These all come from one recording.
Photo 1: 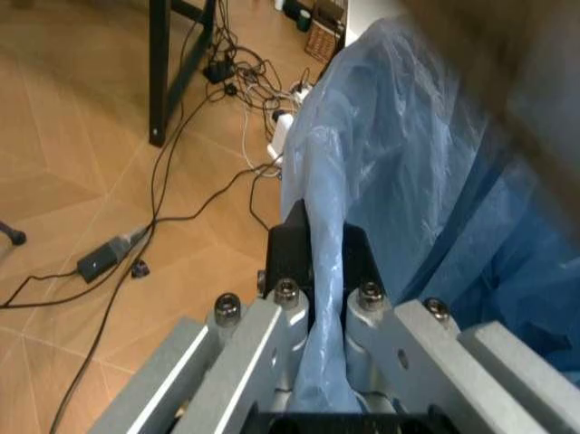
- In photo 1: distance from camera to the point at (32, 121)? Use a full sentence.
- The z-distance from the camera to the point at (32, 121) is 105.6 cm.
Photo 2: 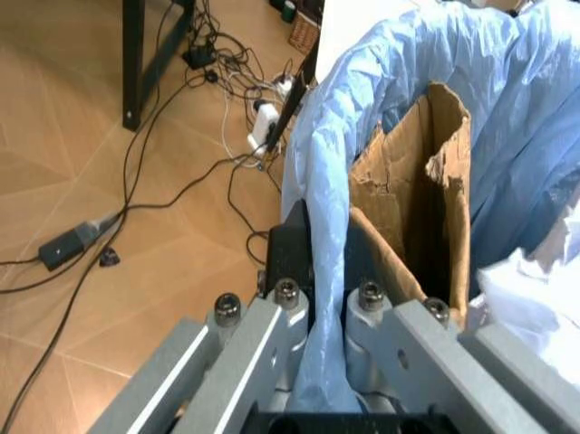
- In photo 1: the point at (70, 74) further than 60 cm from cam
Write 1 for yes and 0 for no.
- 1
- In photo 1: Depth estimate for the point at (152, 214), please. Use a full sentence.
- The point at (152, 214) lies at roughly 103.5 cm from the camera.
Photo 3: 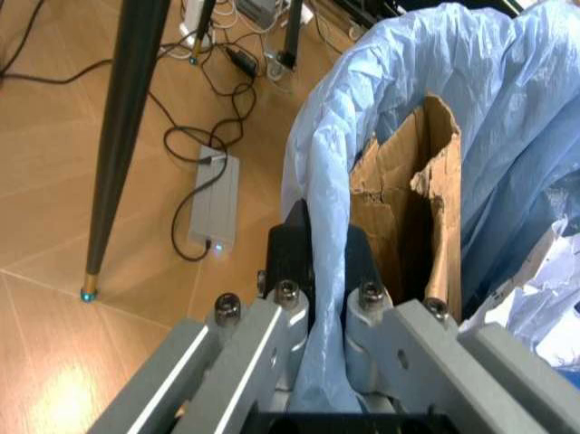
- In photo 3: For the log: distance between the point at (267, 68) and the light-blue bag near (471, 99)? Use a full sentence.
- The point at (267, 68) and the light-blue bag near (471, 99) are 126.6 cm apart.
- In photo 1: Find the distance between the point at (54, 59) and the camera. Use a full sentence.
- Seen from the camera, the point at (54, 59) lies at a depth of 123.5 cm.
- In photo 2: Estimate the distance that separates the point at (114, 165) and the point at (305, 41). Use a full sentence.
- Taking depth into account, the point at (114, 165) and the point at (305, 41) are 144.2 cm apart.
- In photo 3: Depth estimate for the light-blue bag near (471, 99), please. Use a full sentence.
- The estimated depth of the light-blue bag near (471, 99) from the camera is 14.9 cm.
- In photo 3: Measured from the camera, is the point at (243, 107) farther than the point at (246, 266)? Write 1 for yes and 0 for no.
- 1
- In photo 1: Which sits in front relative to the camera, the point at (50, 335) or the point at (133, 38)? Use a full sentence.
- Between the point at (50, 335) and the point at (133, 38), the one more in the foreground is the point at (50, 335).
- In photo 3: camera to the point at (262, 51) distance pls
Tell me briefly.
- The point at (262, 51) is at a depth of 138.8 cm.
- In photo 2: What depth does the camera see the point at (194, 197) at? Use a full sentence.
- The z-distance from the camera to the point at (194, 197) is 110.9 cm.
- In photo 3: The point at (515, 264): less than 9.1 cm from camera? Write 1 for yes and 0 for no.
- 0
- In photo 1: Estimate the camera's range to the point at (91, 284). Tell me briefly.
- The point at (91, 284) is at a depth of 85.4 cm.
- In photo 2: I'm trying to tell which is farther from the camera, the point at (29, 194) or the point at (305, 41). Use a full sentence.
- Out of the point at (29, 194) and the point at (305, 41), the one further from the camera is the point at (305, 41).
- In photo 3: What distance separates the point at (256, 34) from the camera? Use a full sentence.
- From where the picture was taken, the point at (256, 34) is about 142.1 cm away.
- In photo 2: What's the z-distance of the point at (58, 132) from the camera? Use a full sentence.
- By my estimate, the point at (58, 132) is 100.9 cm from the camera.
